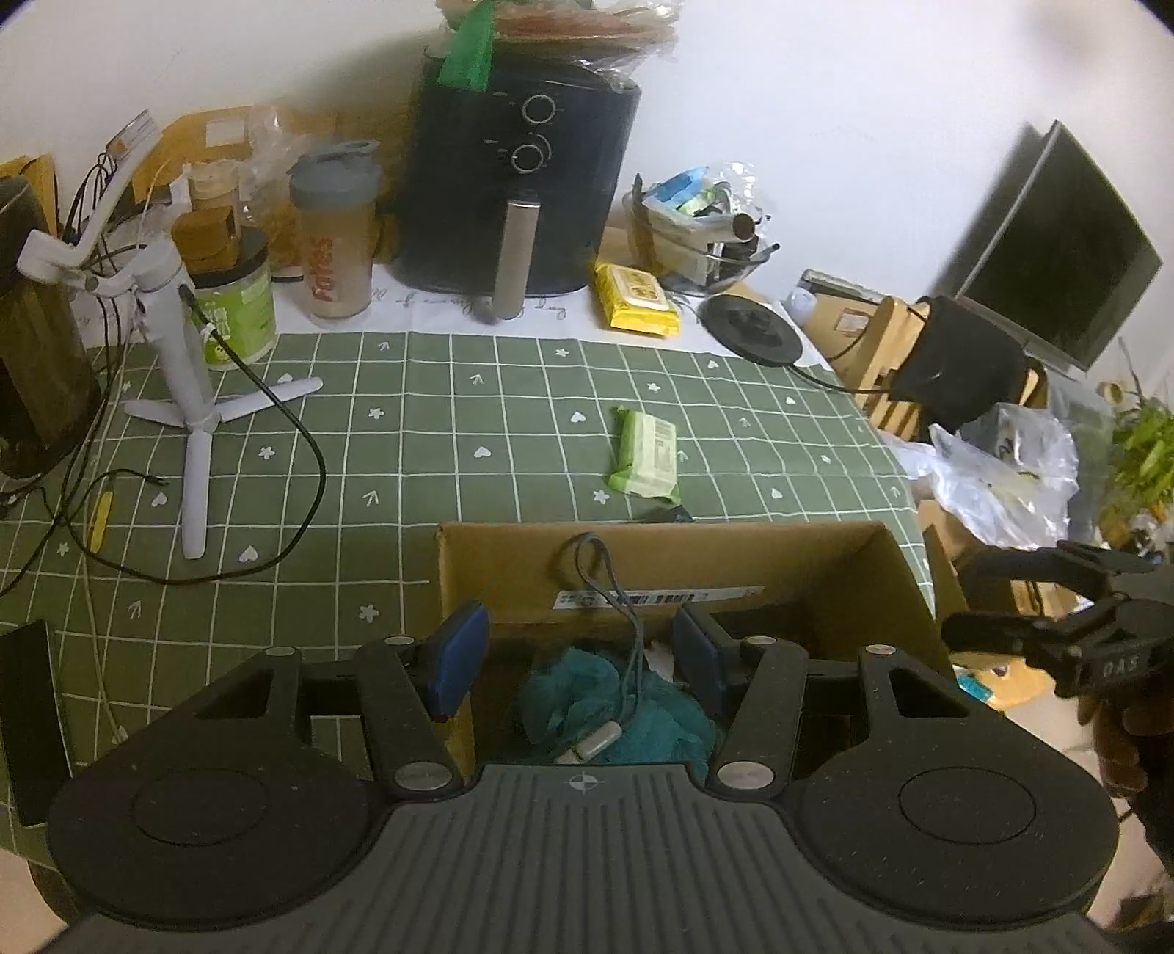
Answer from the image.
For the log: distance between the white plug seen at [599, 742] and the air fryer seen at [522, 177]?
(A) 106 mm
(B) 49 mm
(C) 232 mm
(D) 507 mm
D
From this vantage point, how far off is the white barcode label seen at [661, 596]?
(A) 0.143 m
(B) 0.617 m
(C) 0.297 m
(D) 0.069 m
C
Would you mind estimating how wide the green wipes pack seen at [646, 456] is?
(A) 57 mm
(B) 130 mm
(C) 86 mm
A
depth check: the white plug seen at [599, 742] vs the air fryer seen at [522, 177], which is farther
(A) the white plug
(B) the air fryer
B
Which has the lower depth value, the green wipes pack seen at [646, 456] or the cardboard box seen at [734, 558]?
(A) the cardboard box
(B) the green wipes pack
A
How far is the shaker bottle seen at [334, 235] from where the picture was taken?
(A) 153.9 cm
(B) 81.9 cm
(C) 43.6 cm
C
